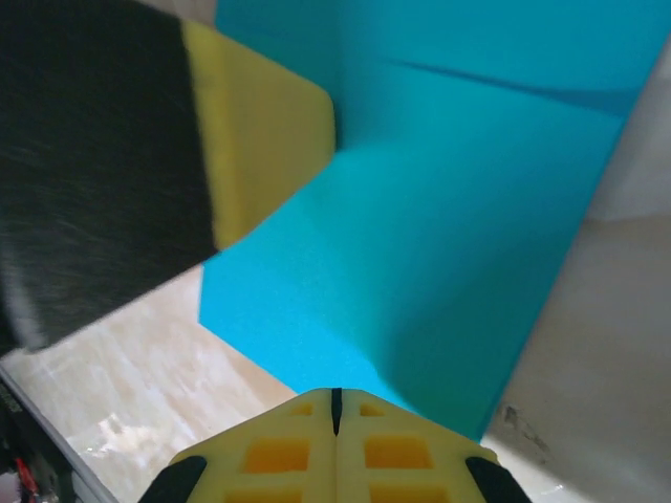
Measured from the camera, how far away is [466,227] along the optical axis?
0.08 meters

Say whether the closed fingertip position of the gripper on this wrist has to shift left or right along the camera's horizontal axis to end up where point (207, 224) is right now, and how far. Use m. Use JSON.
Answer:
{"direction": "left", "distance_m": 0.022}

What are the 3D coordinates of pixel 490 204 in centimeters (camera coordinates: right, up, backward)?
(3.0, 1.0, -8.0)

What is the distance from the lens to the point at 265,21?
0.10m

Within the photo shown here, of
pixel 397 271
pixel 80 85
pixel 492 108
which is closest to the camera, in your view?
pixel 80 85

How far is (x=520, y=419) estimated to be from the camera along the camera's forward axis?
0.09m

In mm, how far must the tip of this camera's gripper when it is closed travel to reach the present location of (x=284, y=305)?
38

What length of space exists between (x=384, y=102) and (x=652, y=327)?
0.213ft

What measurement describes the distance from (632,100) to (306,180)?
0.189ft

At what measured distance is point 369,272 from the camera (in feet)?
0.33

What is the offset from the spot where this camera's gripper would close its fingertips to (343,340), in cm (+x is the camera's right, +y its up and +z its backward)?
(0.1, 1.3, -1.8)

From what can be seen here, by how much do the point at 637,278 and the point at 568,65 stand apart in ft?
0.12

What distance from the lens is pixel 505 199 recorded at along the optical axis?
78mm

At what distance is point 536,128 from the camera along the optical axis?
0.235ft

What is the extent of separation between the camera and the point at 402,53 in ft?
0.27

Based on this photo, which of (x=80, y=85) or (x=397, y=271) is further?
(x=397, y=271)

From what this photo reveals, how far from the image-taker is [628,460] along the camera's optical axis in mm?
77

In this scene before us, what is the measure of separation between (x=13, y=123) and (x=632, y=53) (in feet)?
0.29

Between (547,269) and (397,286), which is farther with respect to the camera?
(397,286)

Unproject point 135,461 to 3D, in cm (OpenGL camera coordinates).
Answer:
(-10.9, -11.3, -22.3)

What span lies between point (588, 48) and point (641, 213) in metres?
0.03

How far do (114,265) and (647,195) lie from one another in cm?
8.4

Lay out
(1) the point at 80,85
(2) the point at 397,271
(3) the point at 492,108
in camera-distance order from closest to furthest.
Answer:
1. (1) the point at 80,85
2. (3) the point at 492,108
3. (2) the point at 397,271

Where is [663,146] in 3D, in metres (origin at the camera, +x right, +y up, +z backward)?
(0.050, 0.017, -0.062)

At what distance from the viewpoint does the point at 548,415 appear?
0.08 metres

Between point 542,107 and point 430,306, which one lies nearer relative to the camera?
point 542,107

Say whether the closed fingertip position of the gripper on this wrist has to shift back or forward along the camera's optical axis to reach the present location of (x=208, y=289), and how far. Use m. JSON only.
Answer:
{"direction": "forward", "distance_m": 0.047}
